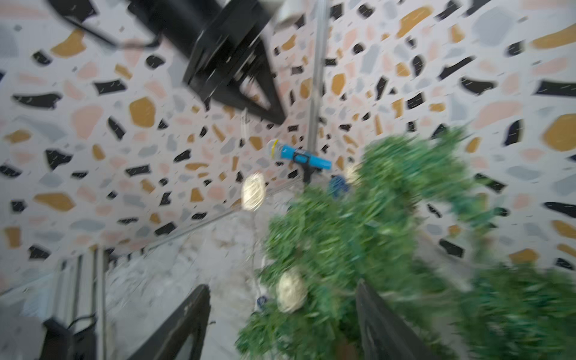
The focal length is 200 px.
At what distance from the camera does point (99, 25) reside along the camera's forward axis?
0.382 metres

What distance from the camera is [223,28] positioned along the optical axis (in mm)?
149

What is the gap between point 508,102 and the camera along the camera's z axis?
392mm

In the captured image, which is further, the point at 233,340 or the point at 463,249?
the point at 463,249

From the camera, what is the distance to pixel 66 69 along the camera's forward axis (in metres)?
0.378

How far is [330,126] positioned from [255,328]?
66.4 centimetres

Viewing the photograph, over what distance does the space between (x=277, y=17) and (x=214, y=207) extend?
61.0 cm

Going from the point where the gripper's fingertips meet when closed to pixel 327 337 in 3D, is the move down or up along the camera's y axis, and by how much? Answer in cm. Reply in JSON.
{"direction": "down", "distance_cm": 8.2}

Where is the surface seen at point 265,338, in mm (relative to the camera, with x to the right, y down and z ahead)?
(-17, 147, 199)

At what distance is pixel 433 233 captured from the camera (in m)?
0.574

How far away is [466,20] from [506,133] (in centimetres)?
22.7

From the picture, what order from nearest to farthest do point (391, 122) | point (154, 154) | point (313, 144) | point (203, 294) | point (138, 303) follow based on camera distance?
1. point (203, 294)
2. point (138, 303)
3. point (154, 154)
4. point (391, 122)
5. point (313, 144)

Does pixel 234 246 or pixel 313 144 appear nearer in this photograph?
pixel 234 246

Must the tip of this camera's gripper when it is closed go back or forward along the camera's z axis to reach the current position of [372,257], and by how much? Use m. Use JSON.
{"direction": "forward", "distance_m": 0.062}

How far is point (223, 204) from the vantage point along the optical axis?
70.7 centimetres

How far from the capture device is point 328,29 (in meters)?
0.638

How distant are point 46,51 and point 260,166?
0.540 metres

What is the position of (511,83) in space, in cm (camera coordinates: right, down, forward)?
(43.3, -16.9, 38.3)

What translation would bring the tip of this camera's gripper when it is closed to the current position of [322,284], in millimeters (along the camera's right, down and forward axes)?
(32, 31, 72)

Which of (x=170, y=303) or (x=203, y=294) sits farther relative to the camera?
(x=170, y=303)

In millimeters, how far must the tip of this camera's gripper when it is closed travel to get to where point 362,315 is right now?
35

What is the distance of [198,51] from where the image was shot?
0.160 metres

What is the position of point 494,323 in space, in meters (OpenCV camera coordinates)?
(0.228, 0.146, 0.219)

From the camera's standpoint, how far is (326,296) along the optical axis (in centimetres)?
16.7

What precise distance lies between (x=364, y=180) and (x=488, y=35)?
18.51 inches

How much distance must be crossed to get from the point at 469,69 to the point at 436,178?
0.460 m

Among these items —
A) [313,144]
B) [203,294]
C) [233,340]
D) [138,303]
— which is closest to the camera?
[203,294]
